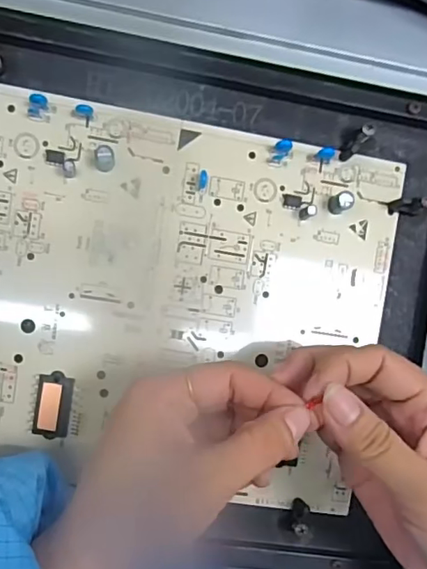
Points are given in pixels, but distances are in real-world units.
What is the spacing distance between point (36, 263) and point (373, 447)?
19.2cm

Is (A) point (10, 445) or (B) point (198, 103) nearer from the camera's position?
(A) point (10, 445)

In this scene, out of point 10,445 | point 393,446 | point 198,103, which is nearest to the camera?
point 393,446

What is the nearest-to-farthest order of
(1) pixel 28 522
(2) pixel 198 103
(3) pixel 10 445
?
1. (1) pixel 28 522
2. (3) pixel 10 445
3. (2) pixel 198 103

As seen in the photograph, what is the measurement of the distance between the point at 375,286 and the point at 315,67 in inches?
4.99

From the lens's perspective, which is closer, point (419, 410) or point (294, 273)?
point (419, 410)

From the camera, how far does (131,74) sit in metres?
0.299

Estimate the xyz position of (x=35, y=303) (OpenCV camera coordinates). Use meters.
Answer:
(-0.098, 0.012, 0.277)

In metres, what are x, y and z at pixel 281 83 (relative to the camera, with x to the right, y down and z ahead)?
(0.036, -0.109, 0.315)

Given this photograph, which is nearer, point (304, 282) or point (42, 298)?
point (42, 298)

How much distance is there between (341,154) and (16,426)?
0.237m

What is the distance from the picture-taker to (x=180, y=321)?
11.46 inches

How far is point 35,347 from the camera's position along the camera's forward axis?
0.275 metres

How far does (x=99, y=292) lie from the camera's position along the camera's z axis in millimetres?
286

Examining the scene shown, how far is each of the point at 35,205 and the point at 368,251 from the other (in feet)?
0.619

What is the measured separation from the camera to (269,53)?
312 mm

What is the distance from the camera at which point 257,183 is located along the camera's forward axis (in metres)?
0.306

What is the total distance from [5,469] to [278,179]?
0.210 m

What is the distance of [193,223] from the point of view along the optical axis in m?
0.297

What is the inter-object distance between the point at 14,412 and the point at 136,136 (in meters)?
0.165

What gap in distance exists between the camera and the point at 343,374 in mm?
234

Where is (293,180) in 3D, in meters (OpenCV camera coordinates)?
(0.044, -0.056, 0.310)

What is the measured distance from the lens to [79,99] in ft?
0.958
